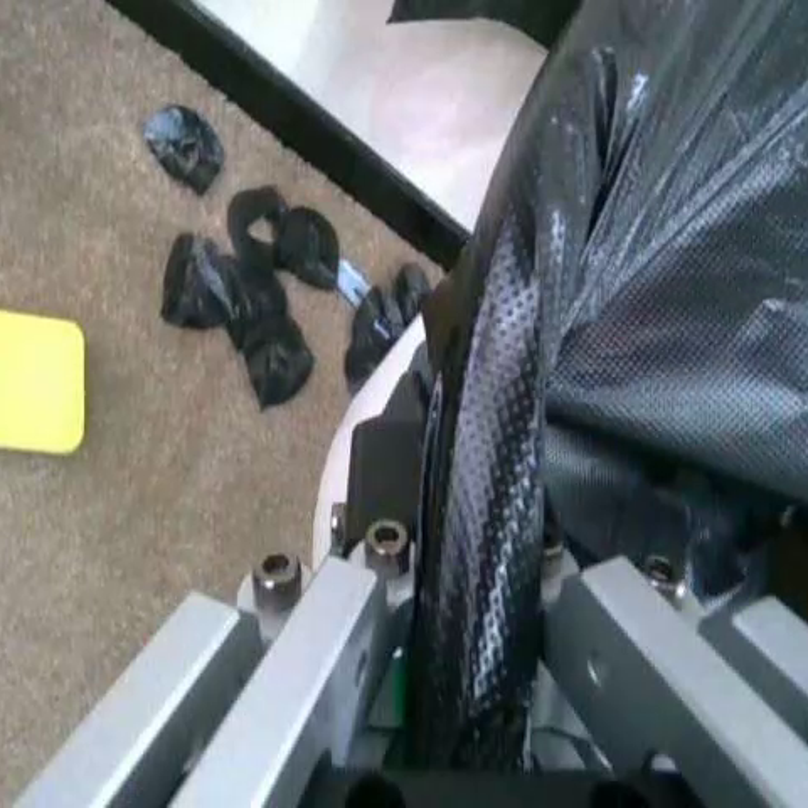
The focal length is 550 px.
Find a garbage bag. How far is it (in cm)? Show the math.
Pixel: (186, 143)
Endpoints: (164, 169), (208, 125)
Size in the image = √((208 − 164)² + (169 − 125)²) = 62 px
Actual size ≈ 5.2 cm
Distance from the camera = focal length × actual size / size in the image = 550 × 5.2 / 62 = 46.1 cm
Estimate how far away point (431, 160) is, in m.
0.514
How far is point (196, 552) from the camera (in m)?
0.410
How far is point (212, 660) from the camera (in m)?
0.074
